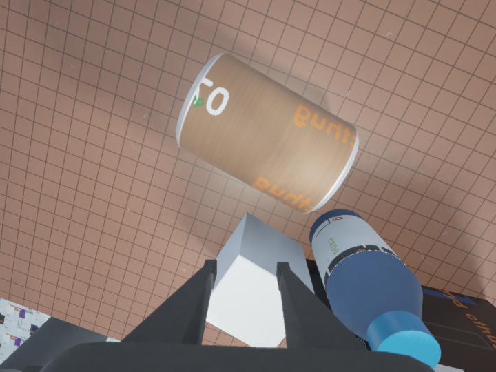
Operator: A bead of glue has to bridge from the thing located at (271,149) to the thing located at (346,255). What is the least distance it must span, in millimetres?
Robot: 29
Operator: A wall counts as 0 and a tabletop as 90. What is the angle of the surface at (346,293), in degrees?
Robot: 30
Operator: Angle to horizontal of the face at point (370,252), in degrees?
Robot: 89
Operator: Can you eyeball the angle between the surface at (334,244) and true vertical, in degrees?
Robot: 0
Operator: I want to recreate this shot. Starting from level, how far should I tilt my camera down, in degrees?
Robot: 74
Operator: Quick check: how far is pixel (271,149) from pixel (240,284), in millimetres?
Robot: 94
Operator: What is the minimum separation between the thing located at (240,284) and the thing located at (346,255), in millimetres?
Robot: 8
